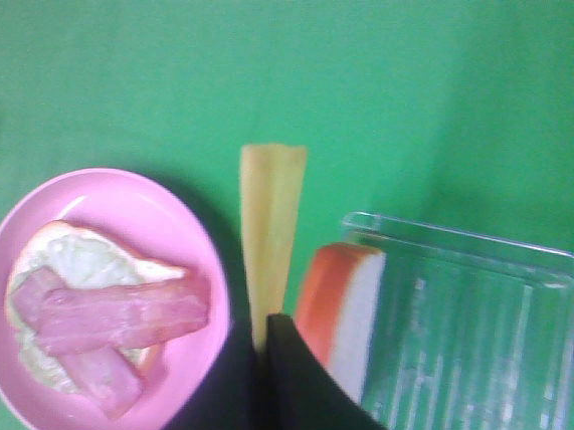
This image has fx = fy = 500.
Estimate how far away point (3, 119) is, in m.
0.445
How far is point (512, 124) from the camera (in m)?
0.335
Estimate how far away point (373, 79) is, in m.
0.361
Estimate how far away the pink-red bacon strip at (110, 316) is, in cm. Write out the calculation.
True size ≈ 12.6 cm
Edge pixels: (40, 323), (207, 308)
Size in the image = √((207 − 40)² + (323 − 308)²) = 168 px
Depth = focal length × true size ÷ size in the image = 500 × 12.6 ÷ 168 = 37.5 cm
